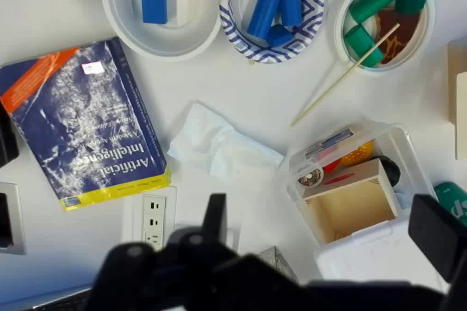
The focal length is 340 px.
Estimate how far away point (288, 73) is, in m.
0.554
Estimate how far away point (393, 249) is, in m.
0.552
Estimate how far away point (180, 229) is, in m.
0.640
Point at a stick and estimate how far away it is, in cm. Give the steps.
Pixel: (386, 36)
Endpoints: (290, 127), (399, 24)
Span in the image = √((399 - 290)² + (127 - 24)²) = 150 px
Actual span ≈ 22.3 cm
Depth = focal length × actual span / span in the image = 340 × 22.3 / 150 = 50.5 cm
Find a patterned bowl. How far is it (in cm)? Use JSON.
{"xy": [264, 54], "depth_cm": 49.2}
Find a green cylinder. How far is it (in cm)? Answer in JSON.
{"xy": [359, 41], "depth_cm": 50.9}
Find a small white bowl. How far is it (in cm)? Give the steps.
Pixel: (171, 42)
Endpoints: (115, 30), (218, 30)
Span in the image = 218 - 115 = 103 px
Actual span ≈ 13.8 cm
Depth = focal length × actual span / span in the image = 340 × 13.8 / 103 = 45.6 cm
